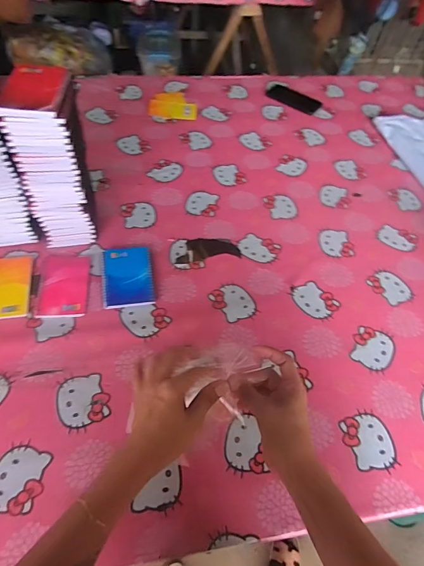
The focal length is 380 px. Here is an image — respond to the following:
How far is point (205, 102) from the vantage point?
1144mm

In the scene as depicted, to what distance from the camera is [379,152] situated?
104.4cm

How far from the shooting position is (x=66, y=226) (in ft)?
2.35

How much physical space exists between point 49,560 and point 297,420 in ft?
0.88

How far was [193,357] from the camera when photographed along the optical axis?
63.4 centimetres

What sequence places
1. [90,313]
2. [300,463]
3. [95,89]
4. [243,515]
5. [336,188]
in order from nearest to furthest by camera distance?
[300,463] → [243,515] → [90,313] → [336,188] → [95,89]

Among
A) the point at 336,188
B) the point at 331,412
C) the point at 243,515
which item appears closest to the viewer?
the point at 243,515

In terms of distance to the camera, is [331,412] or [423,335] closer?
[331,412]

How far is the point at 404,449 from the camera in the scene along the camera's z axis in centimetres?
57.0

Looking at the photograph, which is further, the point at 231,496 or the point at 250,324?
the point at 250,324

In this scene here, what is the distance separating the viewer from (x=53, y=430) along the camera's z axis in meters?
0.54

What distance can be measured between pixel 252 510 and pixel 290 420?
183 millimetres

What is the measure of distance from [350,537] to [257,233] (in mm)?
571

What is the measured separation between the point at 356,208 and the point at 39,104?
687mm

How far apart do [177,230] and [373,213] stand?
462 mm

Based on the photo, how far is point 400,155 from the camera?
103.8 centimetres

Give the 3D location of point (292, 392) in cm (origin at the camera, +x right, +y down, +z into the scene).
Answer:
(9.1, 12.4, 42.8)

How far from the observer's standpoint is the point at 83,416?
558mm

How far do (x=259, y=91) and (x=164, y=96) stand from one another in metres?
0.30

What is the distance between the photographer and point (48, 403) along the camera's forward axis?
56.4 cm

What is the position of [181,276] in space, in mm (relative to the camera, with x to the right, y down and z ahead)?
(-58, -13, 725)

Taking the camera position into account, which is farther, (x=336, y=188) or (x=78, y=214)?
(x=336, y=188)

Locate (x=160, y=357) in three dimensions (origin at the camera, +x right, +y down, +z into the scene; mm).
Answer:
(-63, 91, 461)
